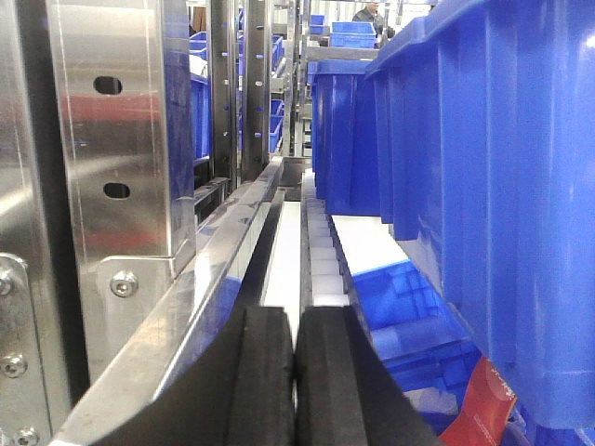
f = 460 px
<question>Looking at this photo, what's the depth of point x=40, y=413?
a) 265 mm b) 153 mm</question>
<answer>a)</answer>
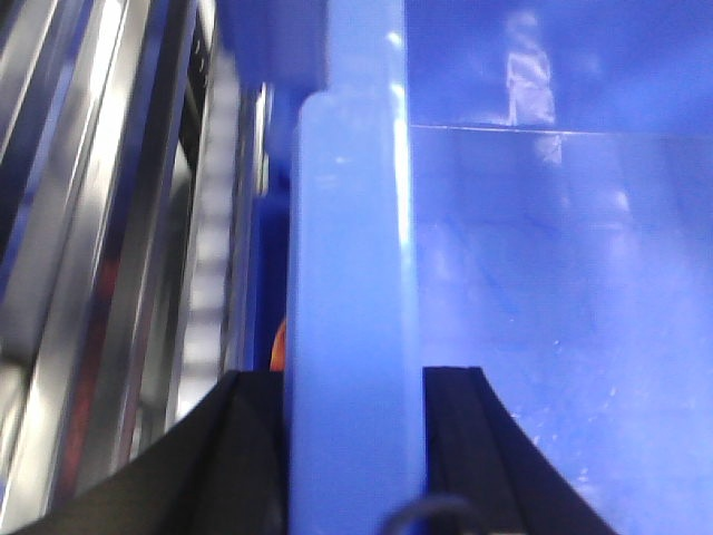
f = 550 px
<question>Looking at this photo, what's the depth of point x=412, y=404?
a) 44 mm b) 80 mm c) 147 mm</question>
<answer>b)</answer>
